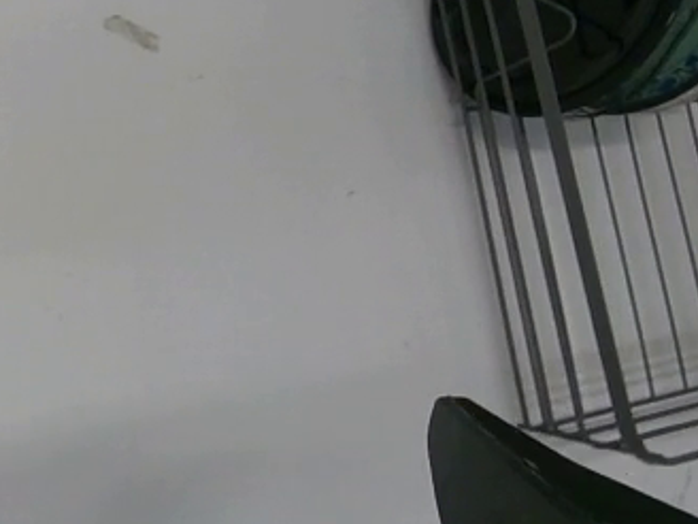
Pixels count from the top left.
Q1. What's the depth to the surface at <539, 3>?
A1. 491 millimetres.

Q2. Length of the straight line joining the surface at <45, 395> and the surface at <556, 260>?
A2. 329 millimetres.

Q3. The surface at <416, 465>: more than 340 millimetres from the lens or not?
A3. Yes.

